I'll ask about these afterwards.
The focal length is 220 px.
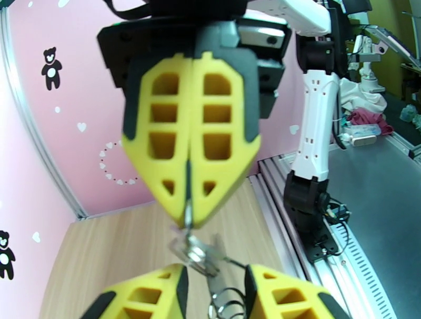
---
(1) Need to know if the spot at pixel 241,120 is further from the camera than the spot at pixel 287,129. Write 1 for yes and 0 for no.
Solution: 0
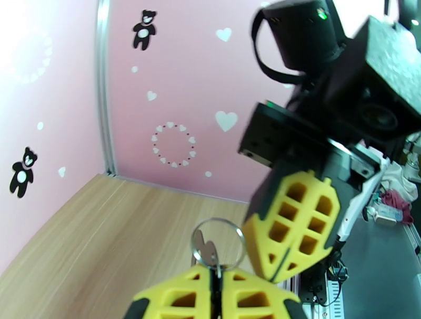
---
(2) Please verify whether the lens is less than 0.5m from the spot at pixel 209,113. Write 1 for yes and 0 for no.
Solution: 0
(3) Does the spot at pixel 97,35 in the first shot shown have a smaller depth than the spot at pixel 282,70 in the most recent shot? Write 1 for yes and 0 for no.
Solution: 1
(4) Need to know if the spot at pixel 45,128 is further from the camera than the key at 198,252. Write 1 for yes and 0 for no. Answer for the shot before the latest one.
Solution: 1
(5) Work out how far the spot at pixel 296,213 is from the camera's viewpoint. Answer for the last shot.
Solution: about 0.11m
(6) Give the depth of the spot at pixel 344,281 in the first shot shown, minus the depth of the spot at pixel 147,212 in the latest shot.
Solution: -0.32m
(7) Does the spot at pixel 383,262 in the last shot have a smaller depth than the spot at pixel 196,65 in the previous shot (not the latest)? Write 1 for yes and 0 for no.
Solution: 0
